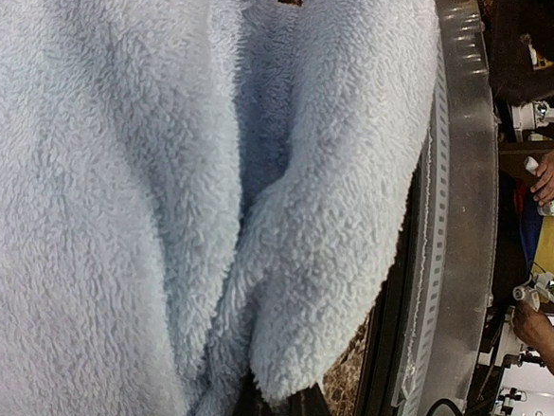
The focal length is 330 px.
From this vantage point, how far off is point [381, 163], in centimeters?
7.2 centimeters
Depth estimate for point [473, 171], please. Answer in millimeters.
351 millimeters
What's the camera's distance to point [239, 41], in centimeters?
8.3 centimeters
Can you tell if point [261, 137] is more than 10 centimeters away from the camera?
no
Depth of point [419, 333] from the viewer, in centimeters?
22.8 centimeters
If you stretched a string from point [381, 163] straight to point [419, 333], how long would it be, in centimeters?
21.0 centimeters
